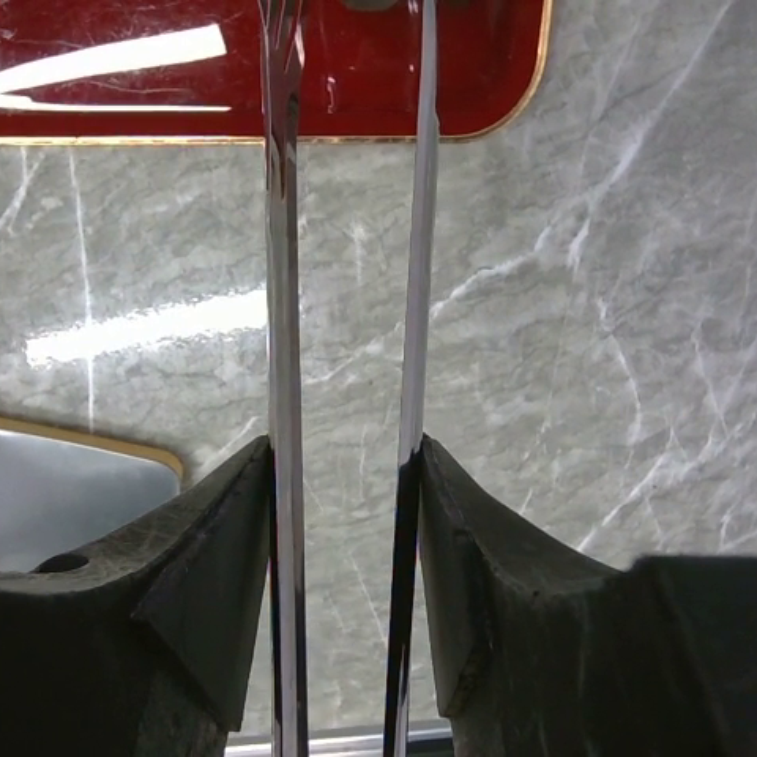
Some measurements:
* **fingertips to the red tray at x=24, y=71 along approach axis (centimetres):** 16.1
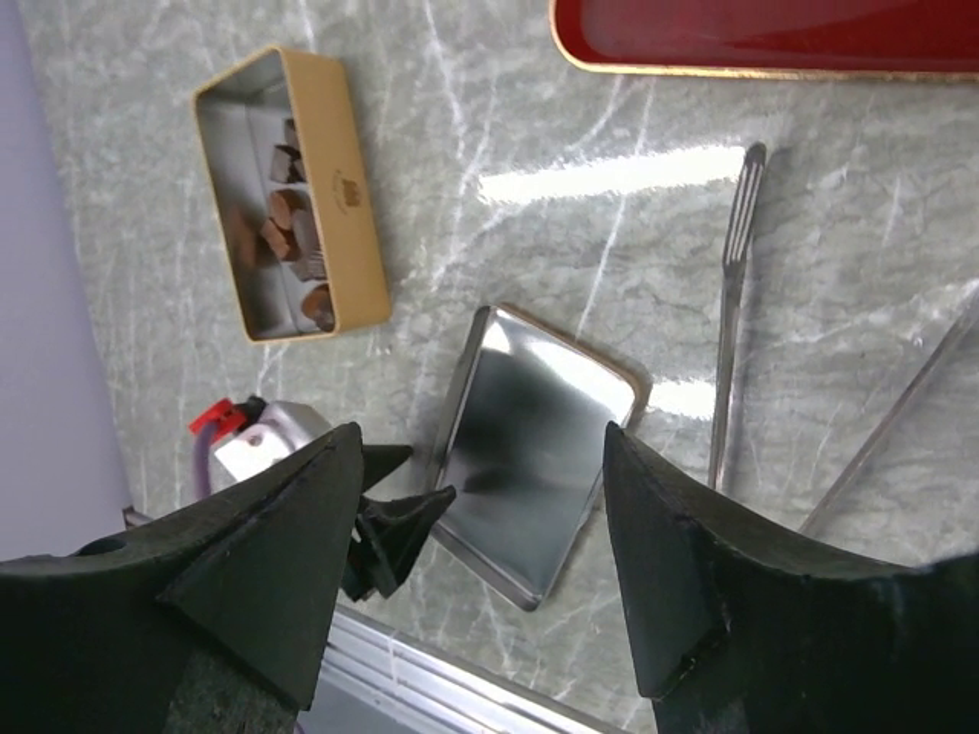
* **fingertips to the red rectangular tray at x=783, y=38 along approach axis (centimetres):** 20.0
